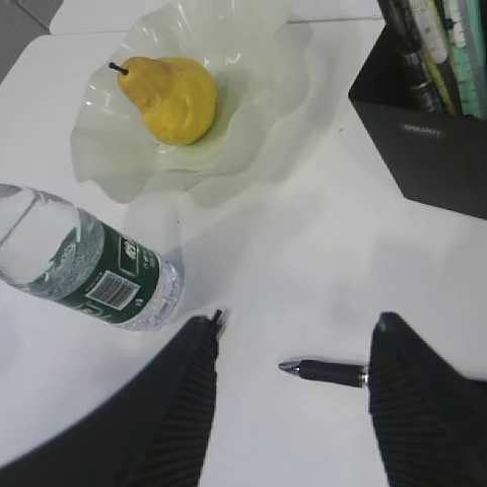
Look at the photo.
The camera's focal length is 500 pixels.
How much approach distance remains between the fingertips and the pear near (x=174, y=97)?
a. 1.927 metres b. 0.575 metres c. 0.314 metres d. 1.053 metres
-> c
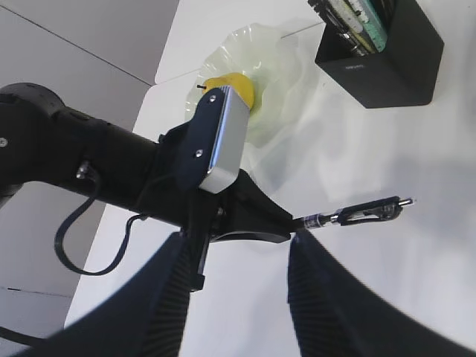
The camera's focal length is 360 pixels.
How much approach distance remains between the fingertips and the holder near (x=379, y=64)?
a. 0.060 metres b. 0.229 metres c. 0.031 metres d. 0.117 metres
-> b
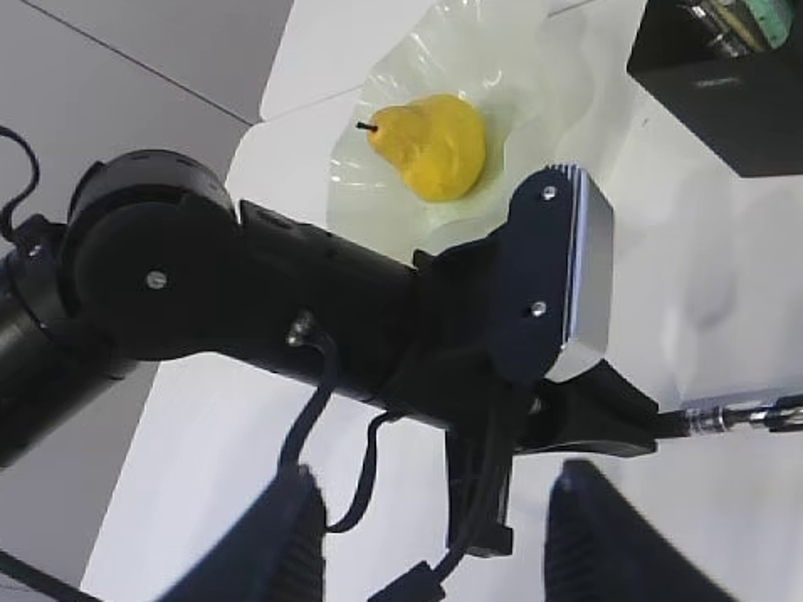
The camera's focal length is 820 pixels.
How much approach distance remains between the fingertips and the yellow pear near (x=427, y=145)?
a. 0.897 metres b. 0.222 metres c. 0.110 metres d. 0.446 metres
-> d
